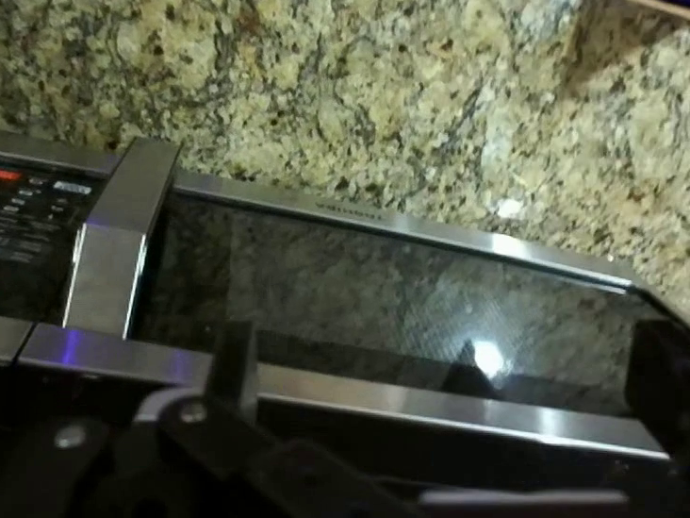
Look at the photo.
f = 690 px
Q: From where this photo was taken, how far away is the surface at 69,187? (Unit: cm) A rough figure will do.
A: 40 cm.
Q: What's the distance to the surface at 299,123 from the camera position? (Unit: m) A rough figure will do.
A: Depth: 0.50 m.
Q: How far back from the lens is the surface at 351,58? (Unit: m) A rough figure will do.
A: Estimated at 0.49 m.
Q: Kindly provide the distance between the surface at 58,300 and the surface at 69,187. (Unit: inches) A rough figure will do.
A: Around 5 in.
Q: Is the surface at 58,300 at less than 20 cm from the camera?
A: no
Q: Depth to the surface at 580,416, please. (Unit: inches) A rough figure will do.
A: The camera is 12 in from the surface at 580,416.
